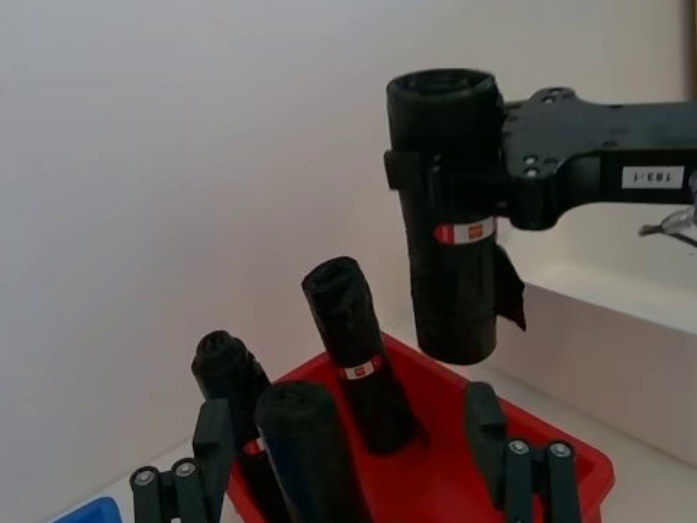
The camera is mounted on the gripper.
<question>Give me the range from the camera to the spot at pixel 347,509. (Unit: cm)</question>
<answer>It's 30.4 cm away.</answer>
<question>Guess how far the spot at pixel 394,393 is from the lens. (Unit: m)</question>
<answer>About 0.447 m from the camera.</answer>
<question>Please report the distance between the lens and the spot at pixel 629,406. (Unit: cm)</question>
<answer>Close to 40.0 cm.</answer>
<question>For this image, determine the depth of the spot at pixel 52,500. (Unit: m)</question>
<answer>Approximately 0.503 m.</answer>
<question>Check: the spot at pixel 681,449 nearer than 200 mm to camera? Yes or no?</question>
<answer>No.</answer>
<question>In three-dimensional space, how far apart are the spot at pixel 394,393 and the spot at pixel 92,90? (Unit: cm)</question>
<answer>I get 33.5 cm.</answer>
